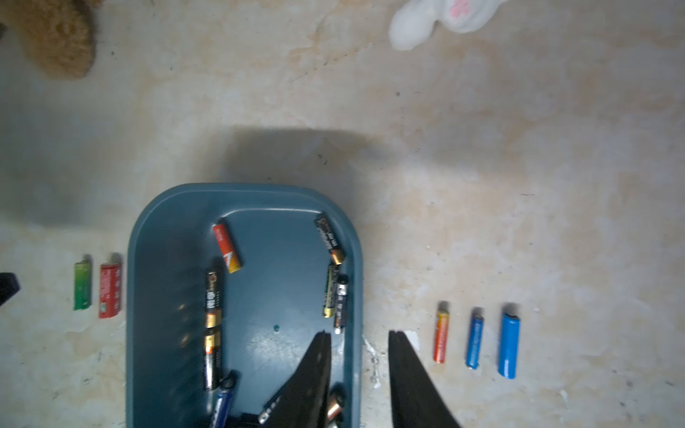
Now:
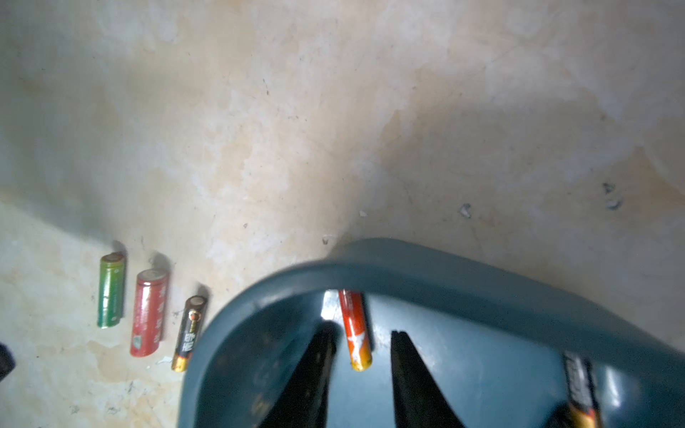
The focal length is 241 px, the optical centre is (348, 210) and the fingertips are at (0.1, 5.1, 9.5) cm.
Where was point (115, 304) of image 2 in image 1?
[85, 293]
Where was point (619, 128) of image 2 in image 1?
[316, 132]
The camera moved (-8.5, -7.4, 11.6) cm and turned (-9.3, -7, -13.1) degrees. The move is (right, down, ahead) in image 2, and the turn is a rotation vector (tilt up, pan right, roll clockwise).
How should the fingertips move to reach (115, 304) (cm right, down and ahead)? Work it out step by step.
In image 1: (85, 293)
Lens distortion: small
With the camera's turn undone = (85, 293) rotated by (9.3, 7, 13.1) degrees = (141, 195)
Shift in y = 195 - 304 = -109 px
Pixels from centre = 195 - 210 = -15 px
Depth = (focal length * move down - pixels from centre * move ahead) / shift = (241 * (-7.4) - (-15) * 11.6) / (-109) = (-1783.4 - (-174)) / (-109) = -1609.4 / (-109) = 14.8 cm
Right of the camera ~ -14.4 cm
Down from the camera ~ 5.4 cm
From the fingertips = (right, down, depth) - fingertips = (-14.4, 5.4, 14.8) - (0.1, 5.1, 9.5) = (-14.5, 0.3, 5.3) cm
Would closing now pinch that exact spot? no
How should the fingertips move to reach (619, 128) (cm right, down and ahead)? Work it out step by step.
In image 1: (316, 132)
Lens distortion: small
With the camera's turn undone = (316, 132) rotated by (9.3, 7, 13.1) degrees = (369, 84)
Shift in x = 369 - 619 = -250 px
Pixels from centre = 369 - 348 = 21 px
Depth = (focal length * move right - pixels from centre * move ahead) / shift = (241 * (-8.5) - 21 * 11.6) / (-250) = (-2048.5 - 243.6) / (-250) = -2292.1 / (-250) = 9.2 cm
Right of the camera ~ 10.4 cm
Down from the camera ~ -2.9 cm
From the fingertips = (right, down, depth) - fingertips = (10.4, -2.9, 9.2) - (0.1, 5.1, 9.5) = (10.3, -8.0, -0.3) cm
Would closing now pinch that exact spot? no
